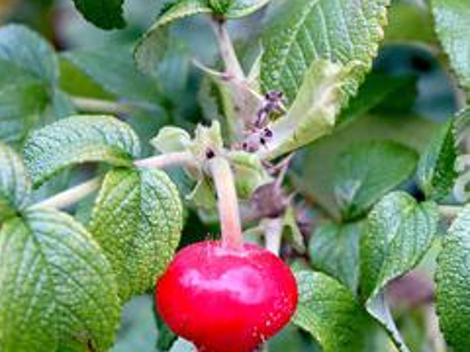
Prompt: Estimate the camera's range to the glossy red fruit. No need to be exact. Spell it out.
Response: Thirty-five centimetres

